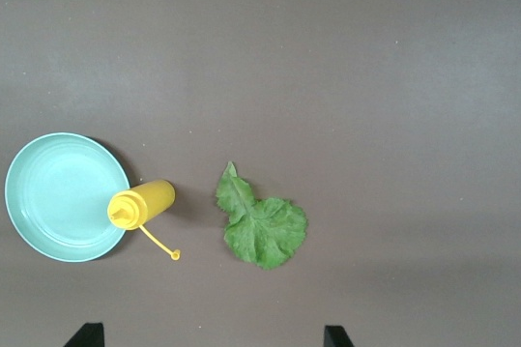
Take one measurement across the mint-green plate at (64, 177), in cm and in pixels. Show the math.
True size ≈ 19.7 cm
Edge pixels: (59, 259), (72, 133)
Size in the image = √((72 - 59)² + (259 - 133)²) = 127 px
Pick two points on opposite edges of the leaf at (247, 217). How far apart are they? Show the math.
True size ≈ 14.3 cm
Edge pixels: (217, 197), (295, 249)
Size in the image = √((295 - 217)² + (249 - 197)²) = 94 px
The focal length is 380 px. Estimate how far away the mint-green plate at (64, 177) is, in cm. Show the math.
Distance = focal length × true size / size in the image = 380 × 19.7 / 127 = 58.9 cm
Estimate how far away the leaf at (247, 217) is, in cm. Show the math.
Distance = focal length × true size / size in the image = 380 × 14.3 / 94 = 57.8 cm
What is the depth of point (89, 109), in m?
0.56
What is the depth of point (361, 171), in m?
0.55
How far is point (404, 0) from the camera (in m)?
0.51
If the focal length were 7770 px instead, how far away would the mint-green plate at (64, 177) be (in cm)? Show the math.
Distance = focal length × true size / size in the image = 7770 × 19.7 / 127 = 1205.3 cm
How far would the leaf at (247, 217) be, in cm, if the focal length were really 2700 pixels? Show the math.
Distance = focal length × true size / size in the image = 2700 × 14.3 / 94 = 410.7 cm
